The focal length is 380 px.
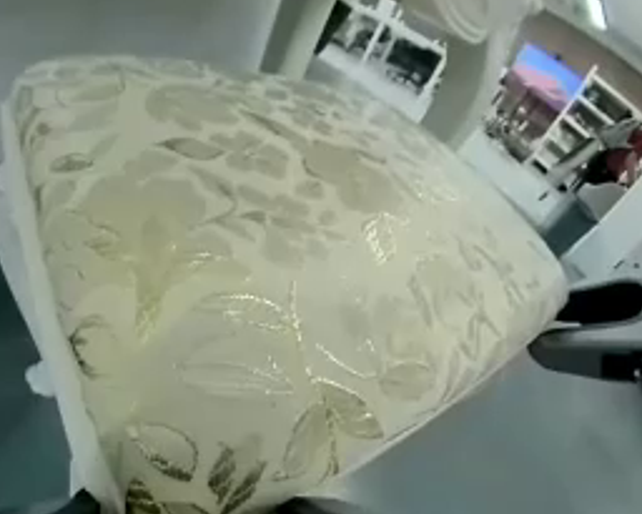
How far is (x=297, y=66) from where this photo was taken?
72.5 cm

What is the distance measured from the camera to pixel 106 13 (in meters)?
0.481

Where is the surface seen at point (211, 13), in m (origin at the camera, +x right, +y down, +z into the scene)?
(-0.166, -0.443, 0.621)

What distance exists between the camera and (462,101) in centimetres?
52.2

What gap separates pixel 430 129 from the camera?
561 mm

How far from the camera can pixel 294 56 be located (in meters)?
0.703

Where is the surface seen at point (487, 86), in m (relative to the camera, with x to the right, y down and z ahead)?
(0.227, -0.224, 0.508)

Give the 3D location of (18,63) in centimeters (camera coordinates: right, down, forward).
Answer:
(-41.5, -31.2, 42.2)

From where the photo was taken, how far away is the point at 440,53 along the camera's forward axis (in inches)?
203.92

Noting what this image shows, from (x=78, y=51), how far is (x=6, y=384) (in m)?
0.519

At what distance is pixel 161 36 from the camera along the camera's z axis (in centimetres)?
58.0

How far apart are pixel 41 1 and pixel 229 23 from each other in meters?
0.343

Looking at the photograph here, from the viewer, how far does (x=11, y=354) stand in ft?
1.236

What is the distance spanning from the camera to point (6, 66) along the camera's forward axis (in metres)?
0.408
